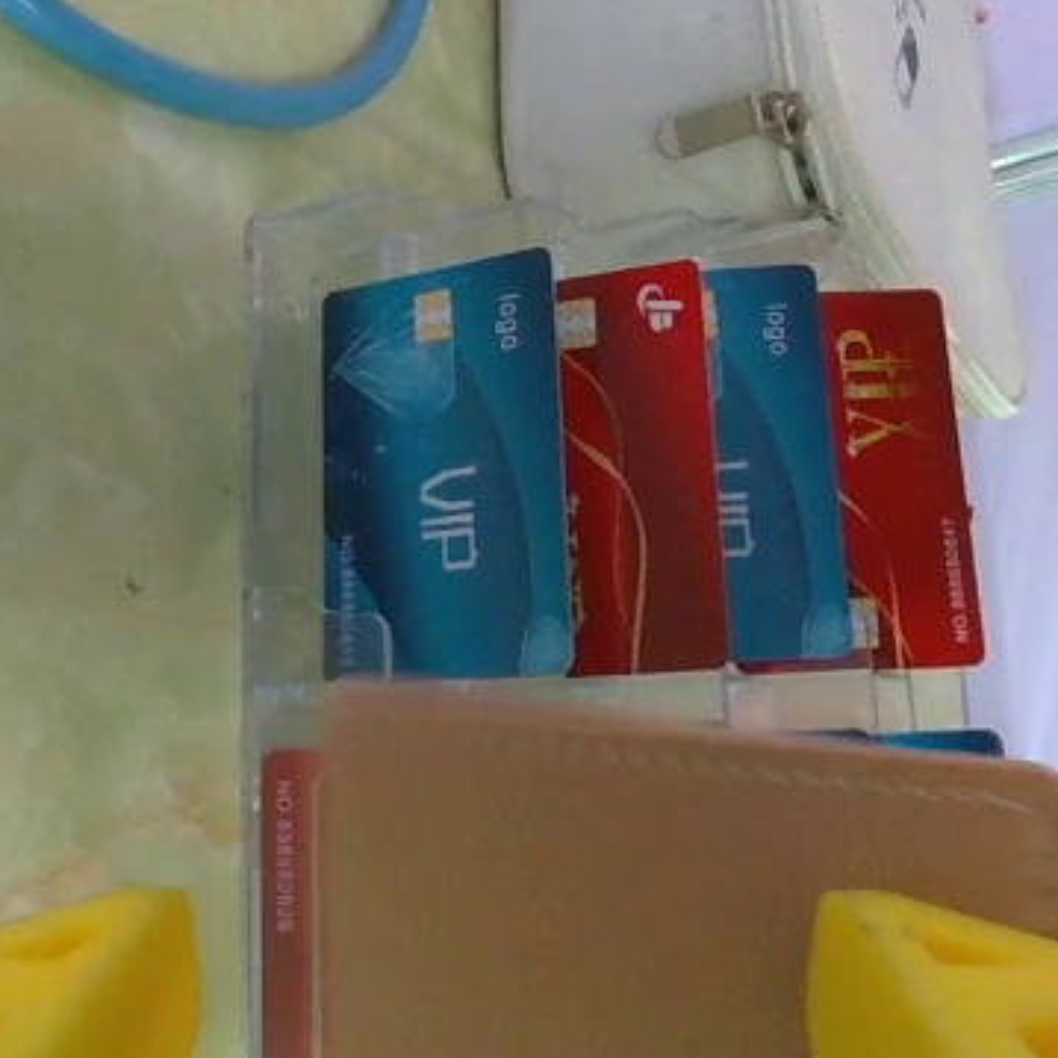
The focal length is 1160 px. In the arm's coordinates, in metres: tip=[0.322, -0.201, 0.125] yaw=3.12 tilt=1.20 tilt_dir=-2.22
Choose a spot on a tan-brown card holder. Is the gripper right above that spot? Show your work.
Tan-brown card holder: at (696, 956)
Going straight down, the gripper lands at: (335, 876)
Gap right in the image ≈ 0.013 m
Gap up in the image ≈ -0.007 m
Image right, in the arm's axes = (cos(yaw), sin(yaw)) = (cos(3.12), sin(3.12)) = (-1.000, 0.022)
Image up, in the arm's axes = (-sin(yaw), cos(yaw)) = (-0.022, -1.000)
Move = gap right × image right + gap up × image up = 0.013 × (-1.000, 0.022) + (-0.007) × (-0.022, -1.000) = (-0.013, 0.007) m
Target = tip + move = (0.322, -0.201) + (-0.013, 0.007) = (0.309, -0.194) m
Distance to move = √((-0.013)² + 0.007²) = 0.015 m
Lined up (within 0.02 m)? 0.015 < 0.02, so yes
